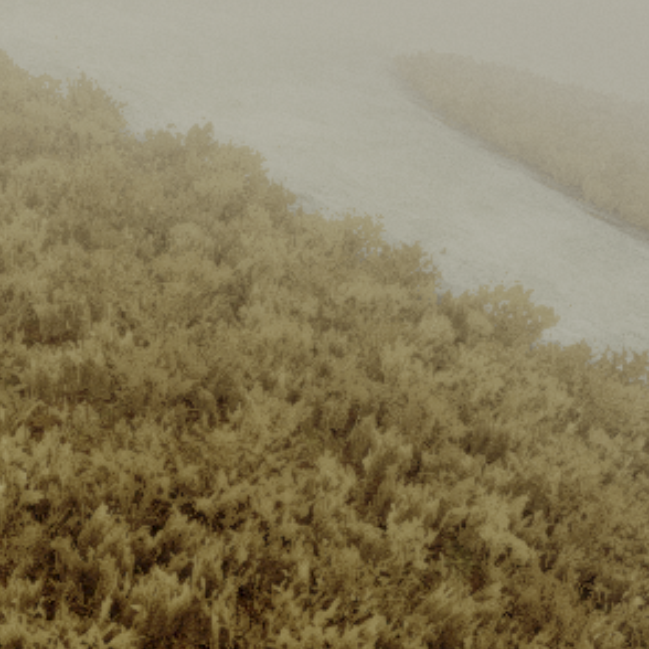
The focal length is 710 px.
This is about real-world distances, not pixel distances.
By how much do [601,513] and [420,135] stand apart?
13514 mm

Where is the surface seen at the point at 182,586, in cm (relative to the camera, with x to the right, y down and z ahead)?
(-73, 135, 347)

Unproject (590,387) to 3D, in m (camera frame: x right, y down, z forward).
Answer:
(2.41, 0.60, 6.54)

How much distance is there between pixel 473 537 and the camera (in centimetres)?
473

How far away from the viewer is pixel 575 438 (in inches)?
237

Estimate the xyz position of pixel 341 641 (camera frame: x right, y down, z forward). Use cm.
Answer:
(8, 157, 334)

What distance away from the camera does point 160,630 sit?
11.3 feet

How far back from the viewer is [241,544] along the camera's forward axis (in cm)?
368

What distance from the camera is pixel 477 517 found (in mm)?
4663

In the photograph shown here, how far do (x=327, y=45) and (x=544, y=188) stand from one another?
12132 millimetres

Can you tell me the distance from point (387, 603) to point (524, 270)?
7921 millimetres

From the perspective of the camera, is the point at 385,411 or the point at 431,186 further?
the point at 431,186

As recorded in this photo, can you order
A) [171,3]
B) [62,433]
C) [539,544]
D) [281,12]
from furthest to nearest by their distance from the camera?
[281,12]
[171,3]
[539,544]
[62,433]

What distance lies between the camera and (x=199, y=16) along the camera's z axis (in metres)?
22.8

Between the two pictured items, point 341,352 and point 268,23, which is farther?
point 268,23

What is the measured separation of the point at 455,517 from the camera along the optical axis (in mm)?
4714

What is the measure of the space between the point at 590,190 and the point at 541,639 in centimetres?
1404

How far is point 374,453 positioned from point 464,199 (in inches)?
375

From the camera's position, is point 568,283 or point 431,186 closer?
point 568,283

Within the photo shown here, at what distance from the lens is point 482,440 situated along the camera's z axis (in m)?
5.78

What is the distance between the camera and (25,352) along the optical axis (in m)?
4.81

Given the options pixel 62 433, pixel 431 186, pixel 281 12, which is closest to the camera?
pixel 62 433

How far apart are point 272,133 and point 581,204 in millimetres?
6865
